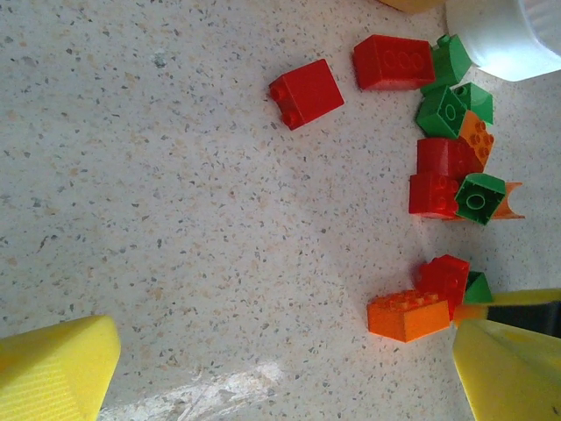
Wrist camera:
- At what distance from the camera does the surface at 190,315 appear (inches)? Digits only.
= 6.9
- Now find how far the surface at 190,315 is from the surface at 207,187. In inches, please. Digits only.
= 2.6
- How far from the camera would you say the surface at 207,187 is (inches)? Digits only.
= 7.3
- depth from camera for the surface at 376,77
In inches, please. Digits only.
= 9.2
